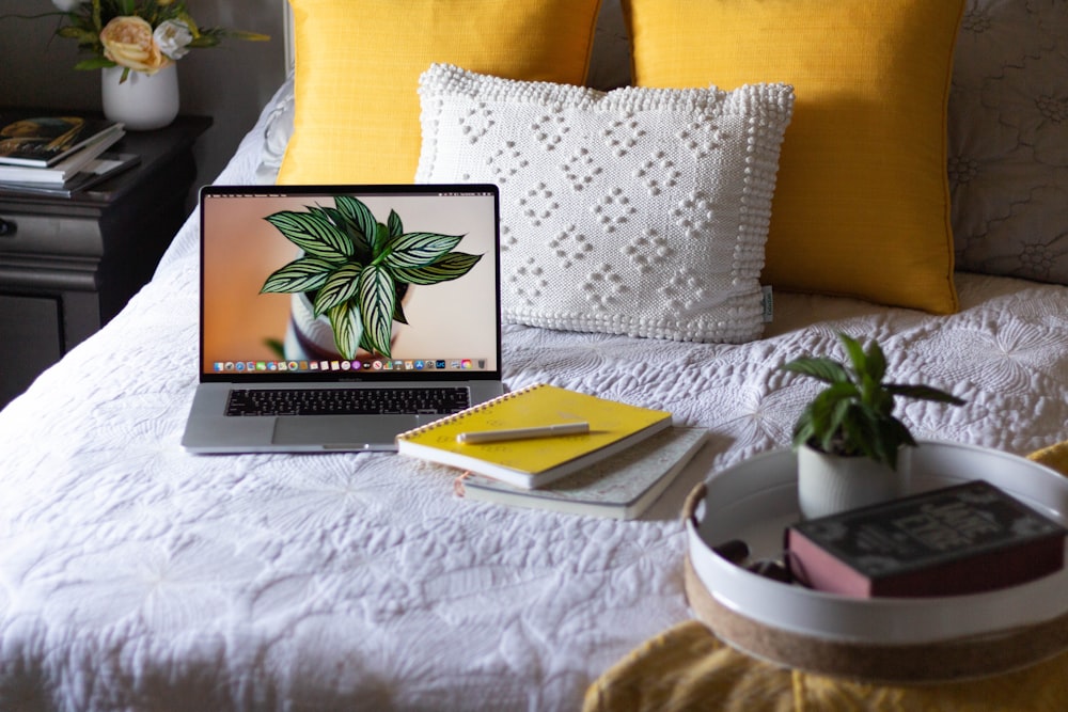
Q: Give your best guess for how wide the white pen is. Give it in cm.
A: 1 cm
Q: how far apart the yellow spiral notebook at (533, 449) and the laptop keyboard at (346, 401)
A: 18 cm B: 28 cm C: 45 cm
A: B
Q: Before I go further, how long is the white pen?
A: 8 cm B: 14 cm
A: B
Q: How broad is the laptop at (342, 315)?
A: 37 cm B: 110 cm C: 53 cm D: 76 cm
A: A
Q: What is the true length of the white textured pillow at (617, 199), not its size in pixels?
A: 14 cm B: 8 cm C: 45 cm D: 25 cm
A: C
